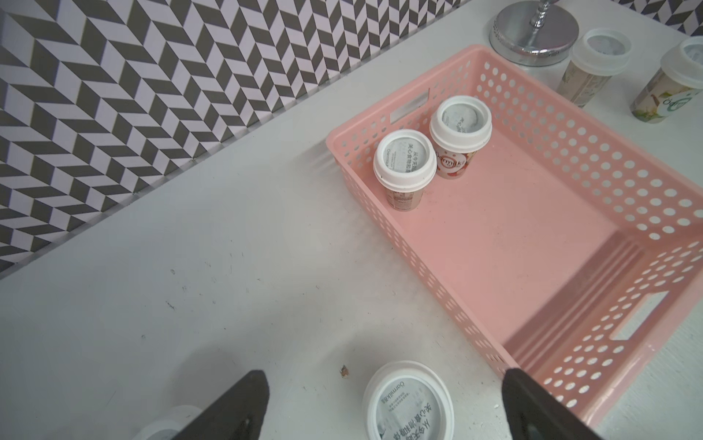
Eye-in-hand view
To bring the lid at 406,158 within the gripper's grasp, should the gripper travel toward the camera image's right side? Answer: Yes
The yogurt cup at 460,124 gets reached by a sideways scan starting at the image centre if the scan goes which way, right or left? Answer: Right
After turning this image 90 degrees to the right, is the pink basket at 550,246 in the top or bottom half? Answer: Bottom
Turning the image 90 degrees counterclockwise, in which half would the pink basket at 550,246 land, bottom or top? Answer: Top
